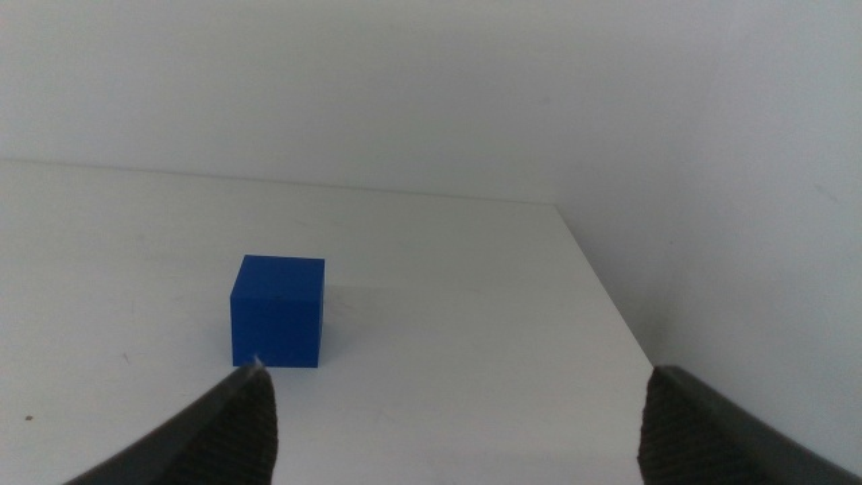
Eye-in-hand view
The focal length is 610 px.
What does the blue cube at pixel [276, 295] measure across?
Roughly 5.3 cm.
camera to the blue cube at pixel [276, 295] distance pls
It's about 36.2 cm away.
